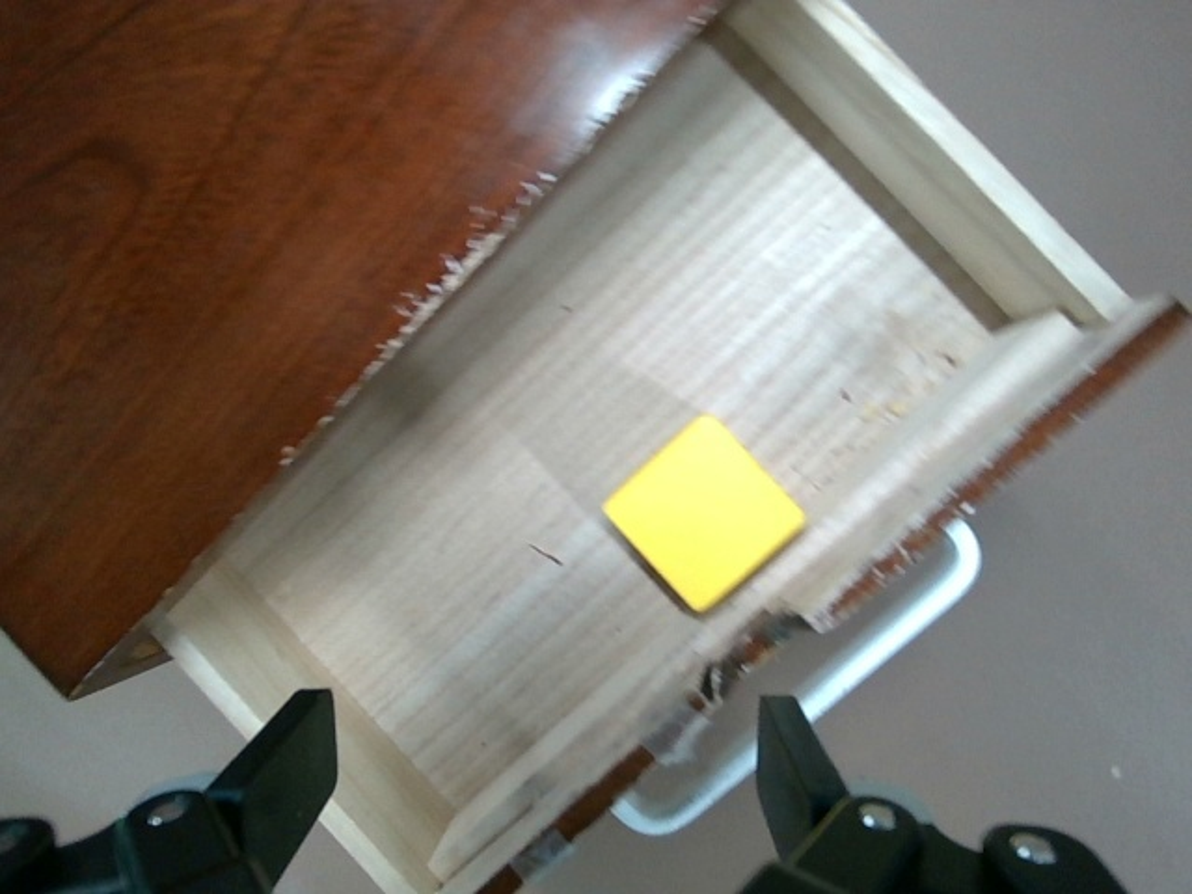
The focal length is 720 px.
(1) Suppose the image were accidentally flipped left-to-right. On which side of centre would the drawer at pixel (785, 252) then be, left or right? Return JSON.
Solution: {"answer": "left"}
(2) Which side of the frame, left or right, is free of the drawer at pixel (785, 252)? Return JSON.
Solution: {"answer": "left"}
